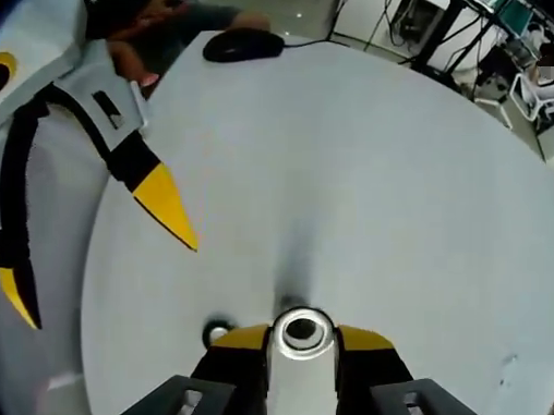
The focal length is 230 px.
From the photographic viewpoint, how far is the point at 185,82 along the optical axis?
251 mm

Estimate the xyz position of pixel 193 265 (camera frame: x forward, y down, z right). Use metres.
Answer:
(0.187, 0.049, -0.073)

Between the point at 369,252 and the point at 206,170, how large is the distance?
6.68 inches

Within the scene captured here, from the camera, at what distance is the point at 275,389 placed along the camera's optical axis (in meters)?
0.16

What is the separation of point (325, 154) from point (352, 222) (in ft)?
0.24

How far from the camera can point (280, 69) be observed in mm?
259

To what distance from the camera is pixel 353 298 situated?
18.2 centimetres

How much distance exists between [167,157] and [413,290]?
0.918 ft

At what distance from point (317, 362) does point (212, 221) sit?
0.15m

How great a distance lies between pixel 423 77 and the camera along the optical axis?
0.905ft

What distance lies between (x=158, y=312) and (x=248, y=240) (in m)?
0.11

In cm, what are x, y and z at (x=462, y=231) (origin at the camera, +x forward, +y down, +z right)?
(20.3, 2.3, 21.3)

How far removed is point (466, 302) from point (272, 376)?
0.733ft

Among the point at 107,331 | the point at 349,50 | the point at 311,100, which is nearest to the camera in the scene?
the point at 107,331

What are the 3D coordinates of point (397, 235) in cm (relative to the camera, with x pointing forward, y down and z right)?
(20.0, 2.6, 11.5)

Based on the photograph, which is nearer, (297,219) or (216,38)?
(297,219)

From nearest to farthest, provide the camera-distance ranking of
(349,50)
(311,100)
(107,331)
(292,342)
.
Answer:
(292,342) → (107,331) → (311,100) → (349,50)

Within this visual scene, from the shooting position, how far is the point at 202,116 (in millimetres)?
233

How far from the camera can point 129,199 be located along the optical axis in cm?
20.4

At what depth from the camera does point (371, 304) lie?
18.0 cm

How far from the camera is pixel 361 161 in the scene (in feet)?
0.72

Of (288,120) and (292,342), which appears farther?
(288,120)

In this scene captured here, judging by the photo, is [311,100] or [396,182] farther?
[311,100]
